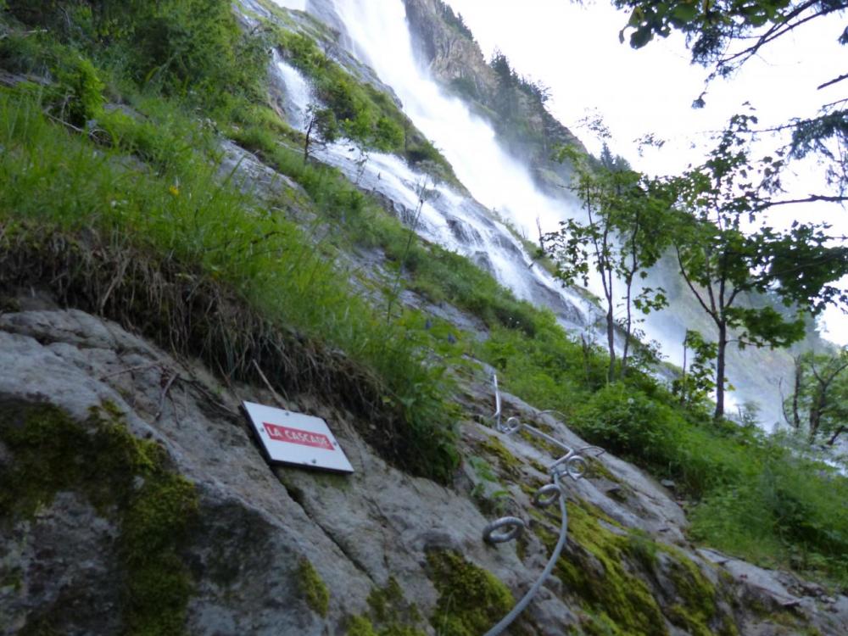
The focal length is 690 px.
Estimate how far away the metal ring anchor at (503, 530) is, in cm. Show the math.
Endpoints: (483, 538), (523, 521)
Physical size: about 14.8 cm
Size in pixels = sqrt((523 - 483)^2 + (538 - 521)^2) = 43 px
Distance = focal length * physical size / size in pixels = 690 * 14.8 / 43 = 237.5 cm
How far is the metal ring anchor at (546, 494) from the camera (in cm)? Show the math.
Endpoints: (533, 504), (559, 486)
Physical size: about 14.0 cm
Size in pixels = sqrt((559 - 533)^2 + (504 - 486)^2) = 32 px
Distance = focal length * physical size / size in pixels = 690 * 14.0 / 32 = 301.9 cm
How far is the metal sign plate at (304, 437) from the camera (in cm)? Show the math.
Endpoints: (242, 401), (353, 472)
Physical size: about 39.1 cm
Size in pixels = sqrt((353 - 242)^2 + (472 - 401)^2) = 132 px
Distance = focal length * physical size / size in pixels = 690 * 39.1 / 132 = 204.4 cm
